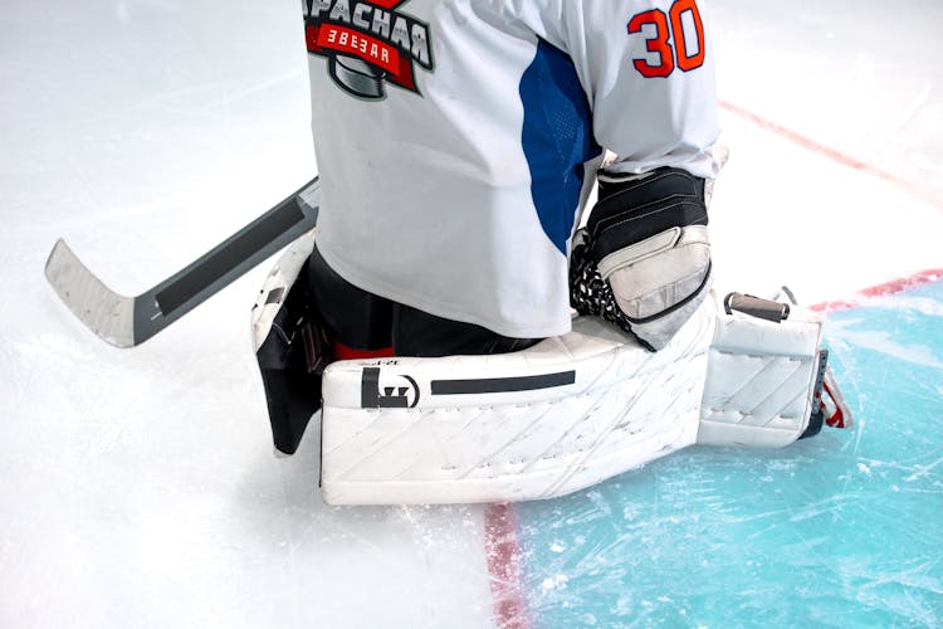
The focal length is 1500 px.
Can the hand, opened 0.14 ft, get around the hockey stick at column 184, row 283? no
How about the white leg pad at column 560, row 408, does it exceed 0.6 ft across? yes
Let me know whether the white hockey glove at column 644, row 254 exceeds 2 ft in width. no
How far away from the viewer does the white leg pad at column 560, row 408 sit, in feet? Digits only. 8.8
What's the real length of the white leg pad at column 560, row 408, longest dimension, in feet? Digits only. 2.9
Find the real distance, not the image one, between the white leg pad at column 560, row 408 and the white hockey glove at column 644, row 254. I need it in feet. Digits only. 1.1
